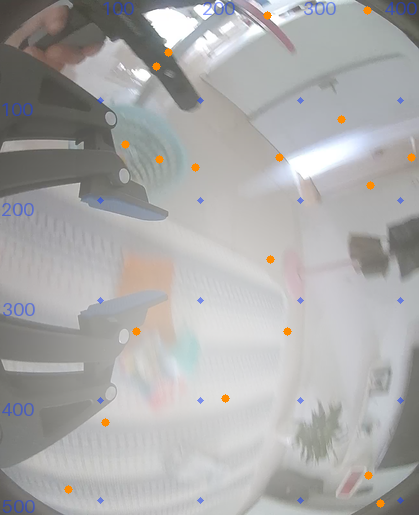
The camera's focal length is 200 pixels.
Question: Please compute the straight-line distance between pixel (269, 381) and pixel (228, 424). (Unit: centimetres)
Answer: 14.1 cm.

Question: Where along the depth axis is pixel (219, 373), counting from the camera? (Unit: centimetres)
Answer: 28.5 cm.

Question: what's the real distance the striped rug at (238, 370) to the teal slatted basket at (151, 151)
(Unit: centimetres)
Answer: 54.9 cm.

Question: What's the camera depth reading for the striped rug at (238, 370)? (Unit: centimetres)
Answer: 31.3 cm.

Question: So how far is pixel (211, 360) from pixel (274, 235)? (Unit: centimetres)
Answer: 120.1 cm.

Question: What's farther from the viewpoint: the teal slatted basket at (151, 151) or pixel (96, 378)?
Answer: The teal slatted basket at (151, 151).

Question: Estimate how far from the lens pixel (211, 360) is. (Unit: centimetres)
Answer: 28.2 cm.

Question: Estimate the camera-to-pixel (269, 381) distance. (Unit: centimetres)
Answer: 36.5 cm.

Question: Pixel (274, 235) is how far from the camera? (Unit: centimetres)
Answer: 134.7 cm.

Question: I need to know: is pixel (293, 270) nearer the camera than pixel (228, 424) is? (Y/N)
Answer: N.

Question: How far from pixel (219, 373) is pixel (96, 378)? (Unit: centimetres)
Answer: 26.9 cm.

